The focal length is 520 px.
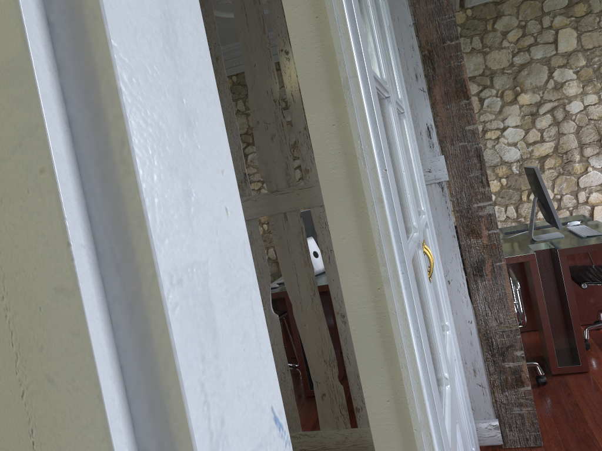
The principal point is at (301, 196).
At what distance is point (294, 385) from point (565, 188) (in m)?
3.13

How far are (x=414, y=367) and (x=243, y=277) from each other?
0.79m

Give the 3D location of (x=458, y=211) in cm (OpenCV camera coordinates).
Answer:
(73, 7, 241)

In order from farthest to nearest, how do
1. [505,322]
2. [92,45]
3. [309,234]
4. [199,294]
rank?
1. [309,234]
2. [505,322]
3. [199,294]
4. [92,45]

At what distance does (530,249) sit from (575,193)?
209cm

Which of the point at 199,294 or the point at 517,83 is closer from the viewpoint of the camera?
the point at 199,294

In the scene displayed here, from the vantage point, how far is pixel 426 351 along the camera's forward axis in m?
1.01

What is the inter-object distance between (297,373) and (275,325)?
147 cm

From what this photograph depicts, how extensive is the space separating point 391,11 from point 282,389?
6.45 ft

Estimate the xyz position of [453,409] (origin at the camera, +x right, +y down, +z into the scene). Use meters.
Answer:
(0.43, 0.60, 1.47)

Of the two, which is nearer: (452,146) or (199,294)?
(199,294)

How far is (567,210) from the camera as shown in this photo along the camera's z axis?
16.1ft

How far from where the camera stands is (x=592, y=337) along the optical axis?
3517 millimetres

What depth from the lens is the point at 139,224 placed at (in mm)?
202

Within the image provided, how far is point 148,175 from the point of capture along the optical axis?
21cm

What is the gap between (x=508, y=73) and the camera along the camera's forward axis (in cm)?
497

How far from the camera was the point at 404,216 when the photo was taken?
1365 mm

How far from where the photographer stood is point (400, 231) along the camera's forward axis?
3.26 ft

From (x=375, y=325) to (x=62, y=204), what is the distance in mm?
865

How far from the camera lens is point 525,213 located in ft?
16.4

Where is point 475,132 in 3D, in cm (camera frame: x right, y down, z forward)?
(79, -29, 236)

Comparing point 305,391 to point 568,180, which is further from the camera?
point 568,180

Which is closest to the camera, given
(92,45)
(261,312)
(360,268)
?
(92,45)
